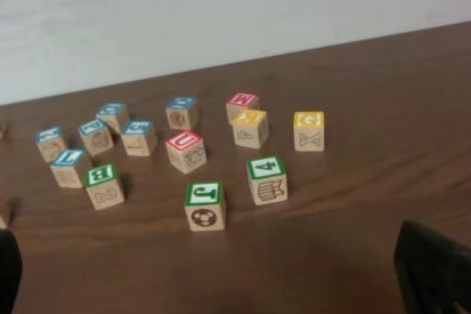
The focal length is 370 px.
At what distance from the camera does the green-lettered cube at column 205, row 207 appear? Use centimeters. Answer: ~30.7 cm.
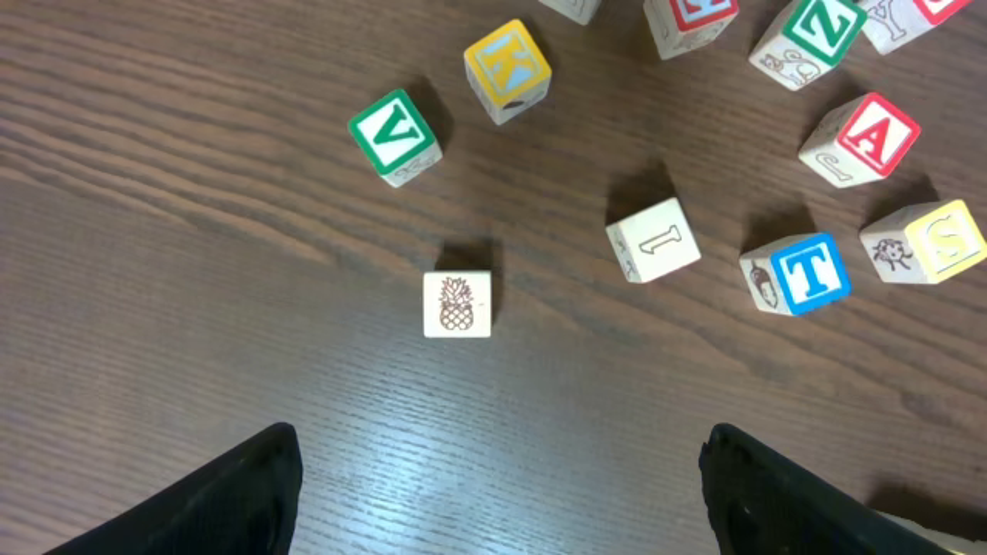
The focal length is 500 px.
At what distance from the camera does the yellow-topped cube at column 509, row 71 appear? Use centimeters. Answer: ~22.4 cm.
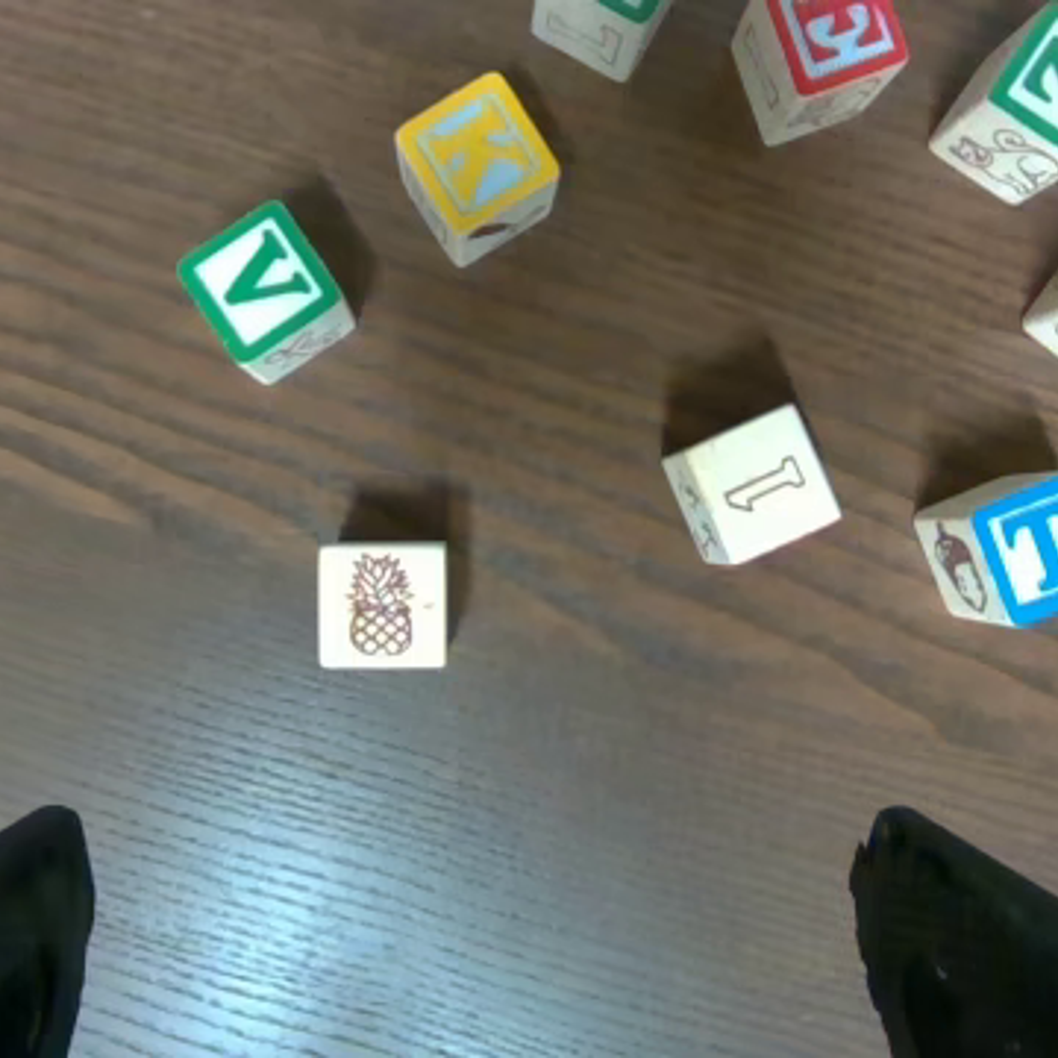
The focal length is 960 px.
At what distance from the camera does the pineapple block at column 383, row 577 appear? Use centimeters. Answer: ~22.8 cm.
